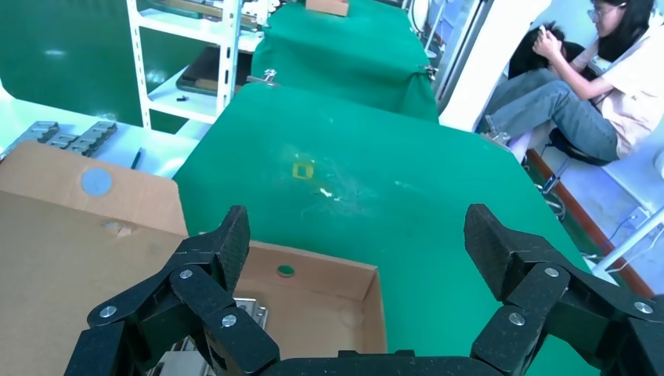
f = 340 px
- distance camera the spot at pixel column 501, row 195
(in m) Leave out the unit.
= 0.583
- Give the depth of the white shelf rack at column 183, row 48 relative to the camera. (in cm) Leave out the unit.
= 230.0
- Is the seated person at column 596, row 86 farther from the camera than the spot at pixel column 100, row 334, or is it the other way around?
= seated person at column 596, row 86
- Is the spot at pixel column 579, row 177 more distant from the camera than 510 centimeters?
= no
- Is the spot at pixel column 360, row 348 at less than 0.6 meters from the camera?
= yes
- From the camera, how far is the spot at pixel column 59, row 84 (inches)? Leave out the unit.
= 67.6
